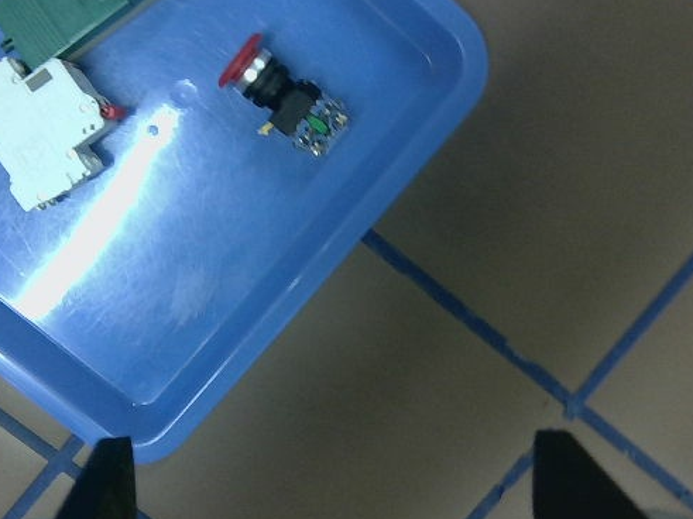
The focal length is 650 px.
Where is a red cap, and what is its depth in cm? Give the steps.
Pixel: (247, 54)
Endpoints: (221, 86), (261, 35)
Span in the image = sqrt((261 - 221)^2 + (86 - 35)^2) = 65 px
Real span ≈ 3.6 cm
Depth = focal length * real span / span in the image = 650 * 3.6 / 65 = 36.0 cm
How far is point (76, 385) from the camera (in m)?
0.40
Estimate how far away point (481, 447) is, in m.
0.43
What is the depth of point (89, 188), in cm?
39.2
